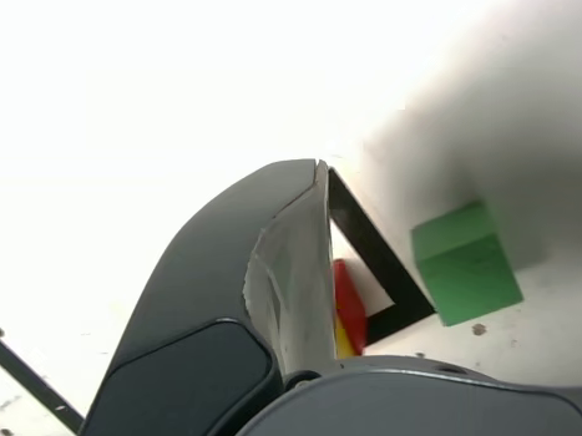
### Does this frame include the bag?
no

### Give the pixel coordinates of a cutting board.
not found

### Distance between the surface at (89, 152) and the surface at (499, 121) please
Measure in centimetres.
21.9

